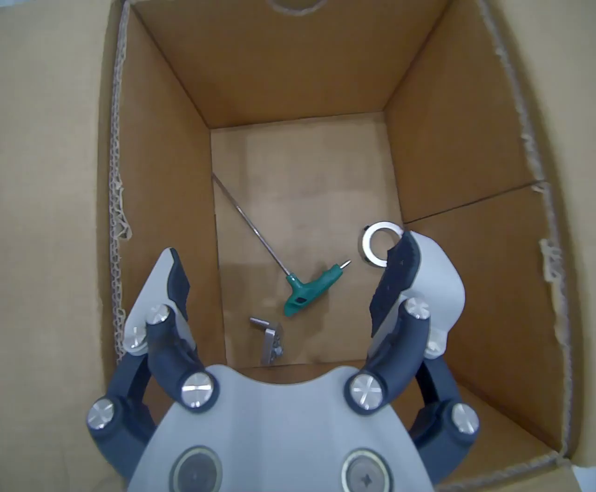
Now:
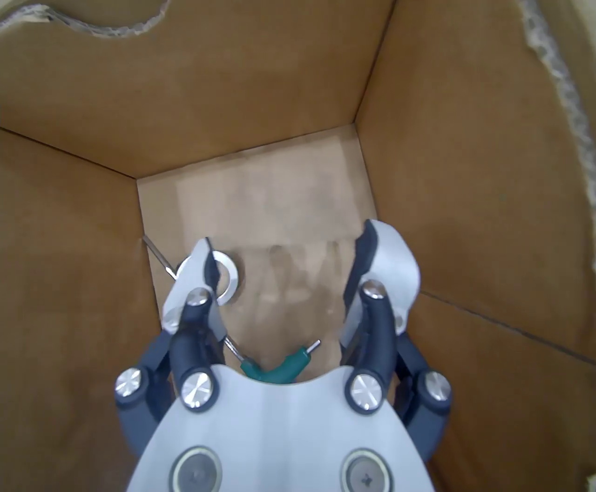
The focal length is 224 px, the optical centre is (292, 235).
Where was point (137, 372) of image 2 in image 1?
on the gripper
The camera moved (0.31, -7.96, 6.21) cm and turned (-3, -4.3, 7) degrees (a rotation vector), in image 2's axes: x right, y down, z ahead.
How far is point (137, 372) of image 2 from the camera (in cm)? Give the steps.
Same point in image 1: it moves with the camera, so can't triangulate
Depth ≈ 7.1 cm
